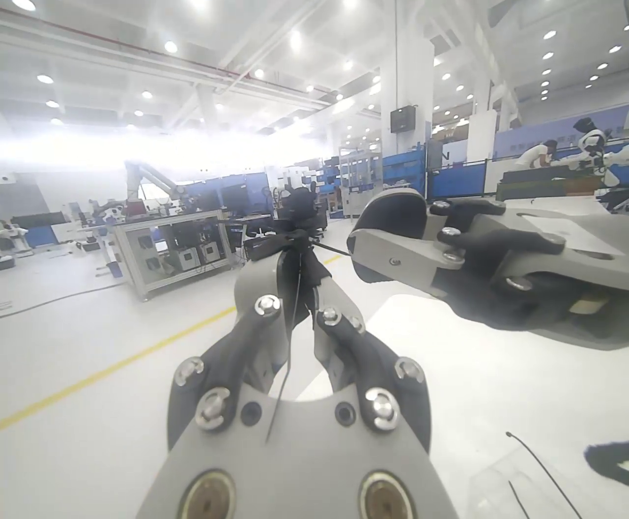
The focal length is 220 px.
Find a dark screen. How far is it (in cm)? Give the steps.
Pixel: (404, 120)
Opposite edges: (390, 119), (415, 119)
Span in pixels = 415 − 390 = 25 px
Physical span ≈ 68.8 cm
Distance = focal length × physical span / span in pixels = 220 × 68.8 / 25 = 605.4 cm
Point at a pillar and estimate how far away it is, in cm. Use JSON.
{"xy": [409, 58], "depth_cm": 614.0}
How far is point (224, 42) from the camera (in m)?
8.07
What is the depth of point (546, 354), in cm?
44.0
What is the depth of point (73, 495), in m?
0.90
